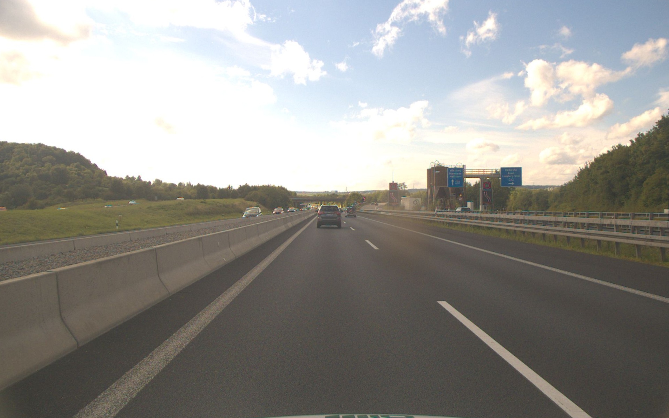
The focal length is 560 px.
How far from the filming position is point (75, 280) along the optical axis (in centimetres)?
639

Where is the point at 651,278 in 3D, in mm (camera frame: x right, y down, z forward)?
(6784, 1522, 12276)

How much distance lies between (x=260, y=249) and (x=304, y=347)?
1430cm

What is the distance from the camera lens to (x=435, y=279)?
479 inches

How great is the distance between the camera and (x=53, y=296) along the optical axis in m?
5.84

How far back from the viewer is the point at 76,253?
440 inches

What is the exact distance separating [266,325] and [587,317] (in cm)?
451

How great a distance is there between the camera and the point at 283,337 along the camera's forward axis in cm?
673

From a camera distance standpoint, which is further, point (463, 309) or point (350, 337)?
point (463, 309)

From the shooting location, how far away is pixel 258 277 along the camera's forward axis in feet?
40.6

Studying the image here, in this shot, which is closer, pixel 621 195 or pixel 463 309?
pixel 463 309

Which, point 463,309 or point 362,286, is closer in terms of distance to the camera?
point 463,309

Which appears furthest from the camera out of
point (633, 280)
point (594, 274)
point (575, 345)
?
point (594, 274)

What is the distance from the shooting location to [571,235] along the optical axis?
907 inches

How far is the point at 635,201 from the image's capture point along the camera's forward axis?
73.3 meters

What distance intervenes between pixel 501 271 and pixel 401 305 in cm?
564

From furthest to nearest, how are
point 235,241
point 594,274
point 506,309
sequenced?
point 235,241 > point 594,274 > point 506,309

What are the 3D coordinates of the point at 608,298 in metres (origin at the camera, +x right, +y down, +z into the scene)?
(4.64, 1.53, 9.73)

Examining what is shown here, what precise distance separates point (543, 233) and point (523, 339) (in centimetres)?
2497

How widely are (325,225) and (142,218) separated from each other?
36.0 meters

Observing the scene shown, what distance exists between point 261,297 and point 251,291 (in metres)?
0.61

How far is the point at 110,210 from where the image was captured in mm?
74400

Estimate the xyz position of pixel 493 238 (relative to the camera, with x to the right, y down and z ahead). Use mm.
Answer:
(7586, 1568, 27864)
